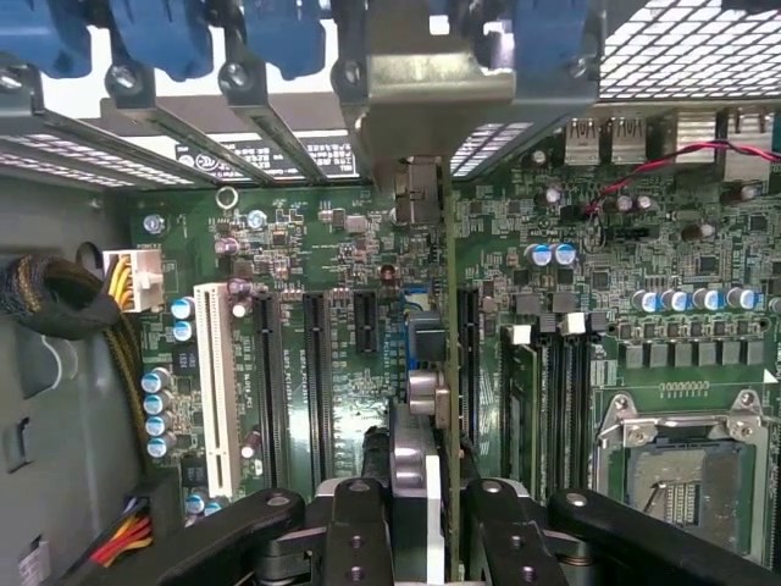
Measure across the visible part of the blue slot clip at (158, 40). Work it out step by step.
True size ~ 1.3 cm
Edge pixels: (122, 40), (211, 40)
Size in pixels = 211 - 122 = 89 px
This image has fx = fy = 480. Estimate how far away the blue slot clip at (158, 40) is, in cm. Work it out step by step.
Depth = focal length * true size / size in pixels = 480 * 1.3 / 89 = 7.0 cm
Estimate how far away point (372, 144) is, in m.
0.12
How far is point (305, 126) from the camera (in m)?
0.11
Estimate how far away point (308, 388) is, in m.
0.20
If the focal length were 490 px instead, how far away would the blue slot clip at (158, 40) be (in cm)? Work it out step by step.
Depth = focal length * true size / size in pixels = 490 * 1.3 / 89 = 7.2 cm
